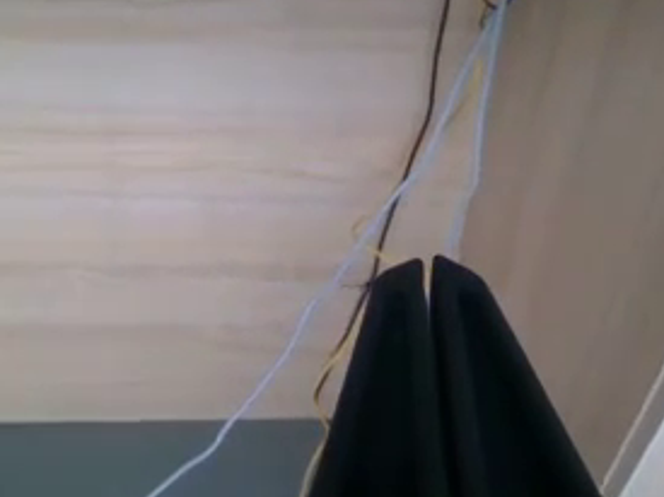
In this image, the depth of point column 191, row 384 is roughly 113.9 cm.
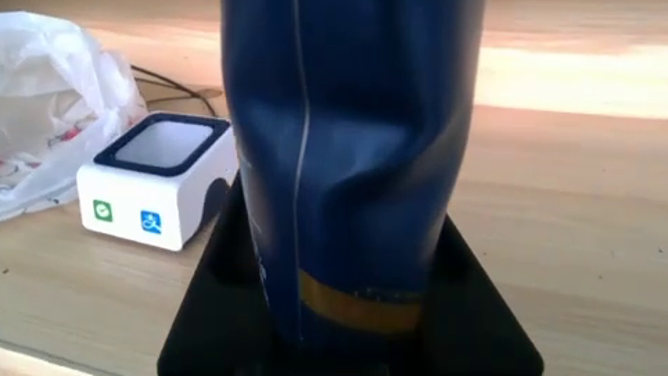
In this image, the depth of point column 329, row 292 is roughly 6.3 cm.
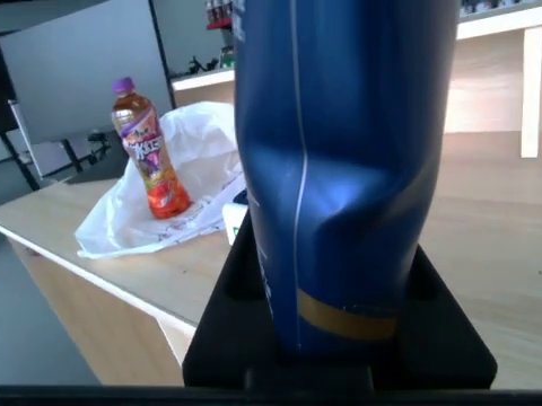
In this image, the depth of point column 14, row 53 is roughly 106.5 cm.
